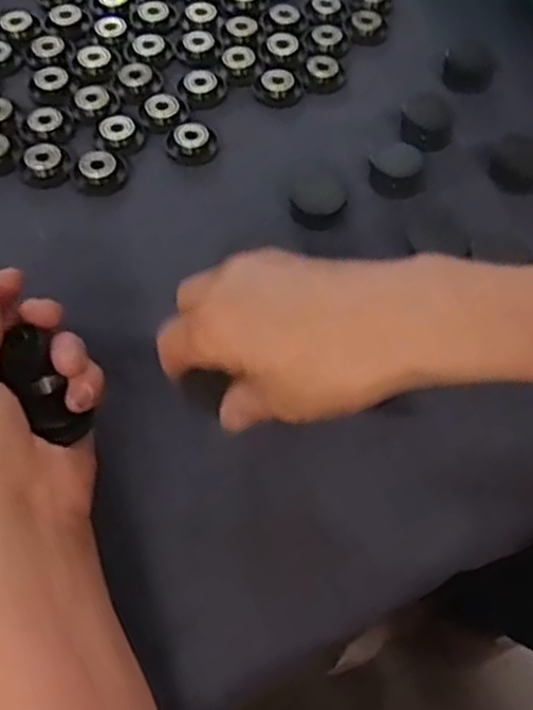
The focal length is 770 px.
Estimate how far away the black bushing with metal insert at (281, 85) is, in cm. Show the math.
Edges: (254, 89), (303, 89)
Physical span: about 3.3 cm
Span in the image = 303 - 254 = 49 px
Distance = focal length * physical span / span in the image = 770 * 3.3 / 49 = 51.9 cm
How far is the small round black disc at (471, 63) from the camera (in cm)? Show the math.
Edges: (468, 39), (468, 93)
Physical span: about 3.7 cm
Span in the image = 93 - 39 = 54 px
Distance = focal length * physical span / span in the image = 770 * 3.7 / 54 = 52.8 cm
